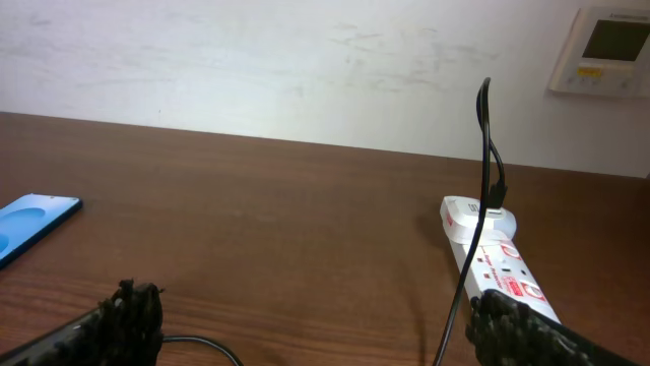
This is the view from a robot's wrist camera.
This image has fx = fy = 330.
the phone side-to-side offset: left by 0.33 m
viewer distance to the phone: 0.37 m
